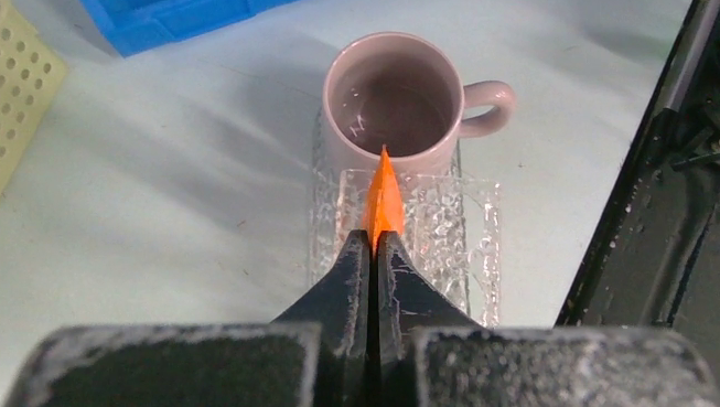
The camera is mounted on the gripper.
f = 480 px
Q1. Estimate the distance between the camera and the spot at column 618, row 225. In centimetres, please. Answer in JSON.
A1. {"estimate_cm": 36.0}

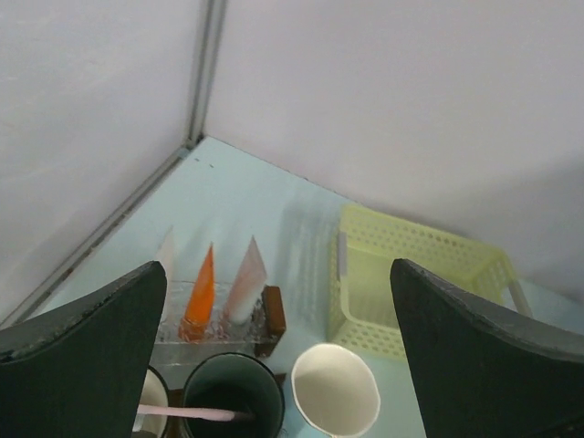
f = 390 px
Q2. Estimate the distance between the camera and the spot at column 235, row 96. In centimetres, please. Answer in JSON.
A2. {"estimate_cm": 72.0}

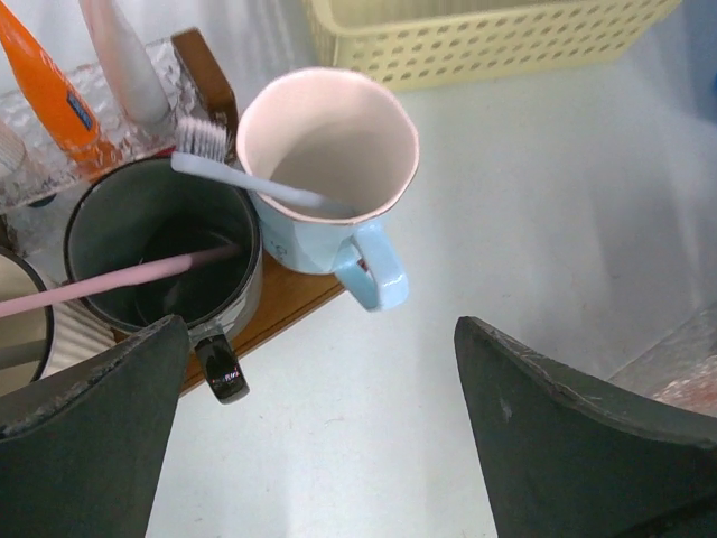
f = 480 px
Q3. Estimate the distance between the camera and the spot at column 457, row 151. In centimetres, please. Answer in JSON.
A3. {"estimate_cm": 39.3}

